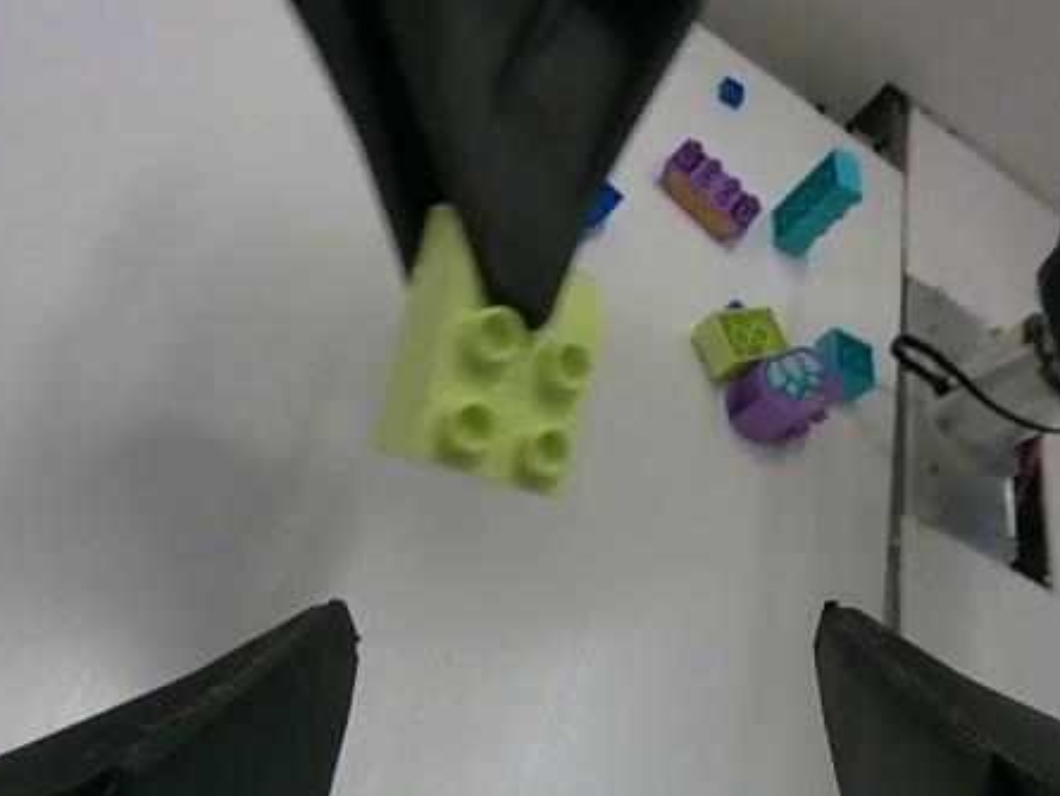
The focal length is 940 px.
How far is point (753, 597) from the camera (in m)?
0.474
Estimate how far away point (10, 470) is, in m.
0.322
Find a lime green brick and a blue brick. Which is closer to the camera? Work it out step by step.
Lime green brick: pixel (484, 394), depth ≈ 16.3 cm
Blue brick: pixel (830, 191), depth ≈ 56.3 cm
Compare the depths: 16.3 < 56.3
Closer to the camera: lime green brick
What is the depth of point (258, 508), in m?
0.361
